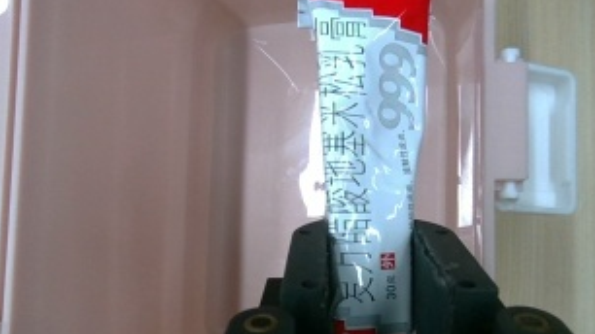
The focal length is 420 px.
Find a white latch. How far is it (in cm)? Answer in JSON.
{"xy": [543, 195], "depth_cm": 12.9}
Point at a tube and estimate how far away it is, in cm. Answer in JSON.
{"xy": [368, 26], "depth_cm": 8.4}
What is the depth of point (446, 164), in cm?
24.1
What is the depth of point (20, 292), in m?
0.147
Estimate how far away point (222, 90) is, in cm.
26.8
